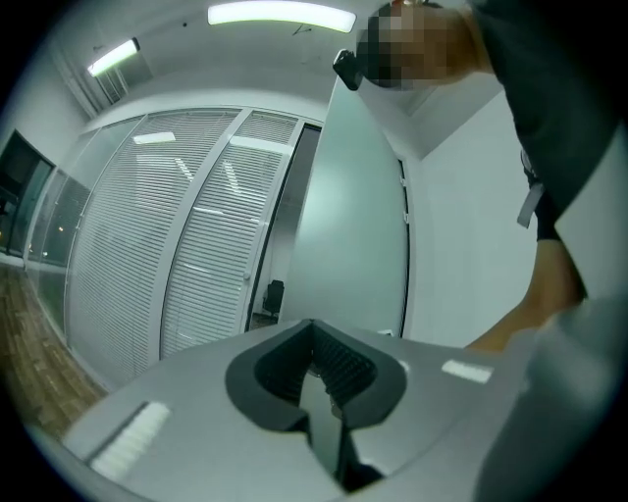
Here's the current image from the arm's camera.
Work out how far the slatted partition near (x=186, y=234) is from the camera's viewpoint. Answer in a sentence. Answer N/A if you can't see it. The slatted partition near (x=186, y=234) has a depth from the camera of 58.2 centimetres.
